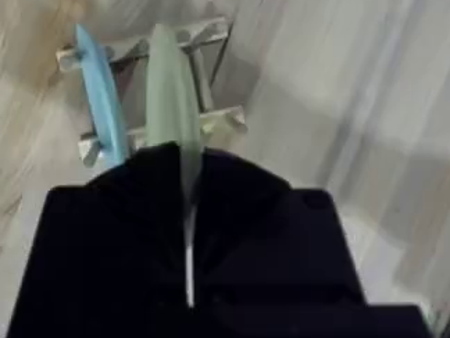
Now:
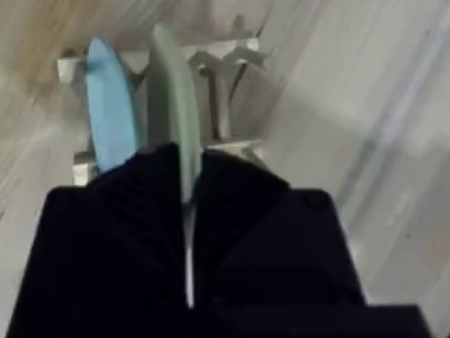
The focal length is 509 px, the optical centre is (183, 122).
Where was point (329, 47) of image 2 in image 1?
[296, 37]
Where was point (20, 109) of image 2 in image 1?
[31, 105]
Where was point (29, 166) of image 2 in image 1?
[41, 154]
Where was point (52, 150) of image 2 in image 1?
[59, 140]
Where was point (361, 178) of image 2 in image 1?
[342, 155]
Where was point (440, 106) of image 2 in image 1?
[410, 84]
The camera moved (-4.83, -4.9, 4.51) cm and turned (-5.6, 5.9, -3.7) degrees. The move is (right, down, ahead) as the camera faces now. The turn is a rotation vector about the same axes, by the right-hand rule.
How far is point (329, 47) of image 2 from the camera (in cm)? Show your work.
In image 1: (296, 37)
Lens distortion: small
With the camera's turn undone = (296, 37) rotated by (5.6, -5.9, 3.7) degrees = (251, -7)
Shift in x = 251 − 329 = -78 px
Pixels from centre = 251 − 183 = 68 px
Depth = (focal length × move right − pixels from centre × move ahead) ÷ shift = (509 × (-4.83) − 68 × 4.51) ÷ (-78) = (-2458.47 − 306.68) ÷ (-78) = -2765.15 ÷ (-78) = 35.5 cm
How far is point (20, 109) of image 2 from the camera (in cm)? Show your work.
In image 1: (31, 105)
Lens distortion: small
With the camera's turn undone = (31, 105) rotated by (5.6, -5.9, 3.7) degrees = (-27, 41)
Shift in y = 41 − 109 = -68 px
Pixels from centre = 41 − 122 = -81 px
Depth = (focal length × move down − pixels from centre × move ahead) ÷ shift = (509 × (-4.9) − (-81) × 4.51) ÷ (-68) = (-2494.1 − (-365.31)) ÷ (-68) = -2128.79 ÷ (-68) = 31.3 cm
